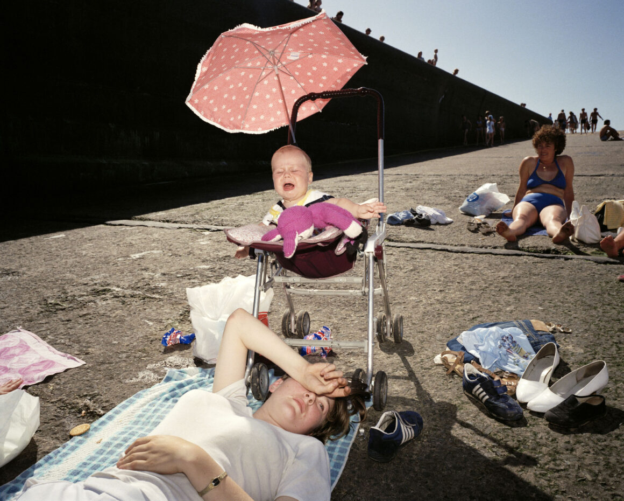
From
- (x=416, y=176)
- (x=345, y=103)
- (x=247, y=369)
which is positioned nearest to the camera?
(x=247, y=369)

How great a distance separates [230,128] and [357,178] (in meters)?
7.09

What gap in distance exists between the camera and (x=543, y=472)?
1.89m

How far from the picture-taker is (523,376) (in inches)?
97.4

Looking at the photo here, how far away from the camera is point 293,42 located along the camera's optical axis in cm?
306

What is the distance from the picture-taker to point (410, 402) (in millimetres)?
2463

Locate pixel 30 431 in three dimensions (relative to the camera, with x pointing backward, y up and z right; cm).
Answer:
(-213, -84, -131)

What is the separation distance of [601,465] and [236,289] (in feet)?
7.23

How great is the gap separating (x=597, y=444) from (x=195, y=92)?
3.07 metres

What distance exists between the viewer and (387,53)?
15844mm

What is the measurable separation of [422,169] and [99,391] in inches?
405

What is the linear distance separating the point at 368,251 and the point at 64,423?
1785mm

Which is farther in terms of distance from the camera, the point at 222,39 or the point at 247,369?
the point at 222,39

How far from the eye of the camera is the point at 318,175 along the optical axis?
36.6ft

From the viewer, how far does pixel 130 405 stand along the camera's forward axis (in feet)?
8.05

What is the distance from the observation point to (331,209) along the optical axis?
2.37 metres

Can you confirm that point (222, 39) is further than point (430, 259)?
No

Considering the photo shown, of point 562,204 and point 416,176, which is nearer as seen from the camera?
point 562,204

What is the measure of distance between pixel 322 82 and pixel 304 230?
4.92ft

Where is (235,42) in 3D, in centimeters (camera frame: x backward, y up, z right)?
(-312, 141, -52)

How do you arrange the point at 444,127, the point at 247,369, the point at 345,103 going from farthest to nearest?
1. the point at 444,127
2. the point at 345,103
3. the point at 247,369

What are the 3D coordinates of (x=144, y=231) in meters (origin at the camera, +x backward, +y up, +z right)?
(-5.99, 0.25, -2.19)

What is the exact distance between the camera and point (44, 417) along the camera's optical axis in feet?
7.82
